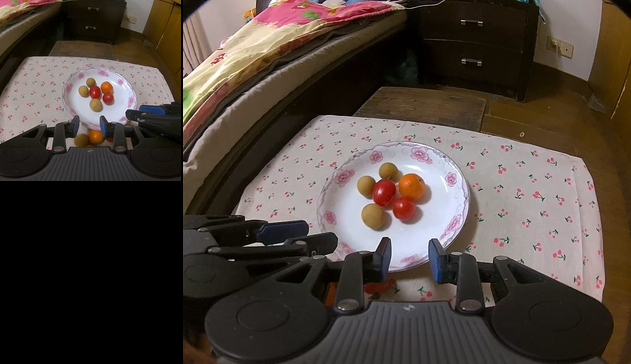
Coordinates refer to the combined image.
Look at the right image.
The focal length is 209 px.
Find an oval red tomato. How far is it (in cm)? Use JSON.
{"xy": [384, 192], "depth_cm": 26.1}
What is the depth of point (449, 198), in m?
0.26
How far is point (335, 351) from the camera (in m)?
0.04
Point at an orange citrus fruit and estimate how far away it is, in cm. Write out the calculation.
Pixel: (412, 186)
Edge pixels: (399, 180), (425, 193)
Size in the image = sqrt((425 - 399)**2 + (193 - 180)**2) = 29 px
Physical size ~ 3.6 cm
Distance from the camera = focal length * physical size / size in the image = 209 * 3.6 / 29 = 25.9 cm
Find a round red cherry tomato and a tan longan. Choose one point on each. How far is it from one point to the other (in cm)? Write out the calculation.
Round red cherry tomato: pixel (403, 208), depth ~ 24.3 cm
Tan longan: pixel (373, 216), depth ~ 24.2 cm
Offset across the image ~ 3.6 cm
Depth offset = 24.3 - 24.2 = 0.1 cm
Straight-line distance = sqrt(offset across the image**2 + depth offset**2) = sqrt(3.6**2 + 0.1**2) = 3.6 cm
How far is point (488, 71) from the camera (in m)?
0.80
